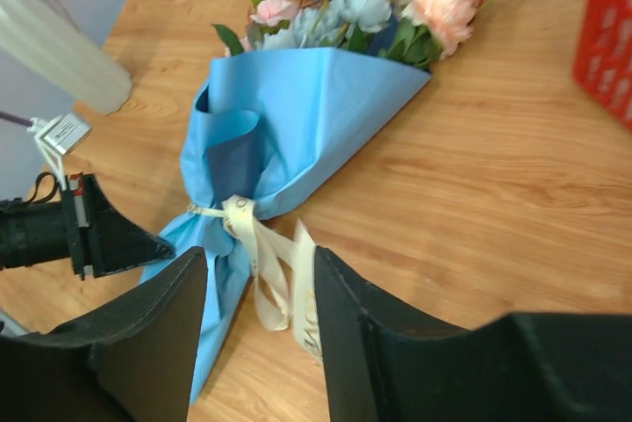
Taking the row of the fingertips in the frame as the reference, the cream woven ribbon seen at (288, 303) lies below it.
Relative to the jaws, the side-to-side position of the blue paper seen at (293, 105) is 37 mm to the right.
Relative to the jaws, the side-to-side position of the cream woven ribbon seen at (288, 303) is 34 mm to the right.
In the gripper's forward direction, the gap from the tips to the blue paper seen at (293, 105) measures 225 mm.
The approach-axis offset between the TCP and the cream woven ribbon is 87 mm.
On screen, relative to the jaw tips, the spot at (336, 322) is lower.
